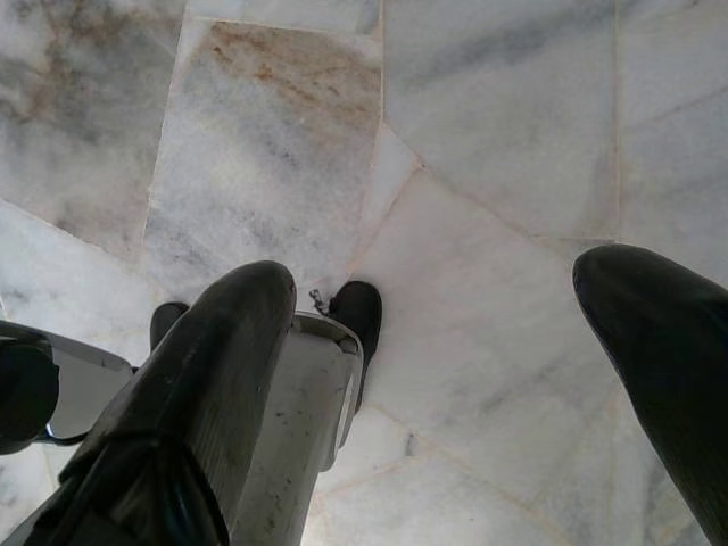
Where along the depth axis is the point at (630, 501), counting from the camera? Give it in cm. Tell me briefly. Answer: Looks like 61.0 cm.
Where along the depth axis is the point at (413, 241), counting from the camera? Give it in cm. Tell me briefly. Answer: Looks like 62.4 cm.
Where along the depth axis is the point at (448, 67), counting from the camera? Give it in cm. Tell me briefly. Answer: Looks like 61.3 cm.
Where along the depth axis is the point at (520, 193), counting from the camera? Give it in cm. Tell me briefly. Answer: Looks like 61.0 cm.
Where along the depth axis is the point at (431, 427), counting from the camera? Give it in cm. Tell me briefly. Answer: Looks like 63.1 cm.
